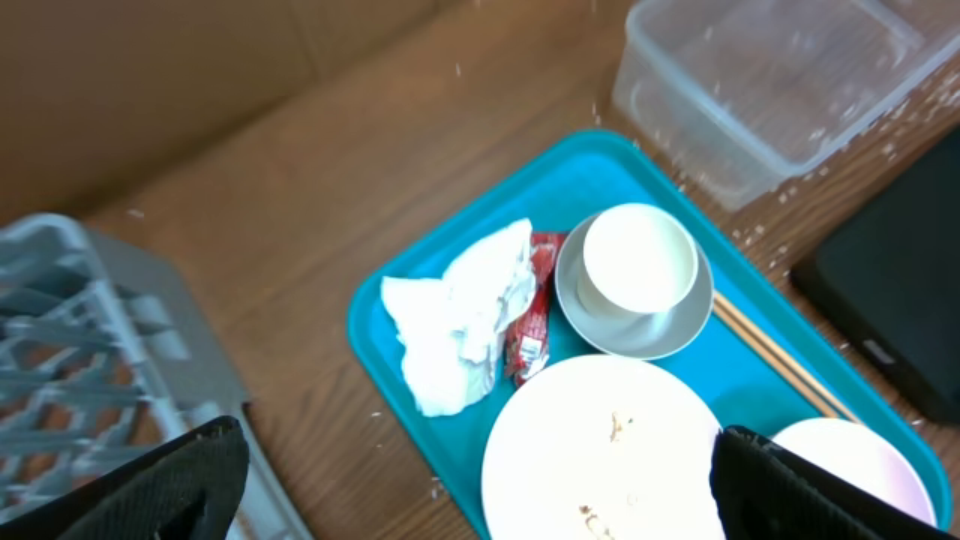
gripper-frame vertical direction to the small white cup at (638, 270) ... down
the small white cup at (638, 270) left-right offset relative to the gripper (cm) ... right: 10.7
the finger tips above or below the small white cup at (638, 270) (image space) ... below
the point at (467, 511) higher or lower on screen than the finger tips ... lower
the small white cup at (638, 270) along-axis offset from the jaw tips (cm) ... 22.8
